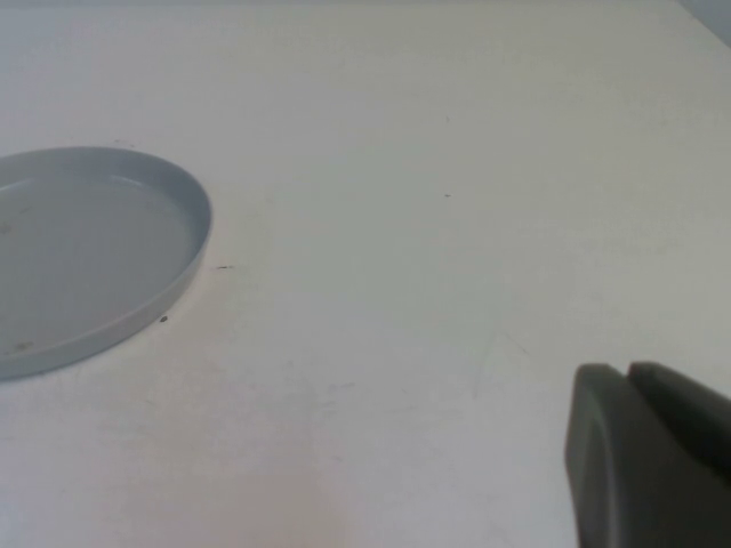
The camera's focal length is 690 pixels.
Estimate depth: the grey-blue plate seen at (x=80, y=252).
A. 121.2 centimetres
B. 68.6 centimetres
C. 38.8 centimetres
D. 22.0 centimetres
C.

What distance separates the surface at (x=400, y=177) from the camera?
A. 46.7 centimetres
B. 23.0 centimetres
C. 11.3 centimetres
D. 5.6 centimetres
A.

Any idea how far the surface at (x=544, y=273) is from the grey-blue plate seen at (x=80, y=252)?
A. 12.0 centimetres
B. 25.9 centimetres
B.

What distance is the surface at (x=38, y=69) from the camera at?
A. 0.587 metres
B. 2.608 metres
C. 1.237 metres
A.

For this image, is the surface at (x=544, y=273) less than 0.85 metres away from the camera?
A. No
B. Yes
B.

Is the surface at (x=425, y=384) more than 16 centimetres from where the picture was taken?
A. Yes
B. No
A.

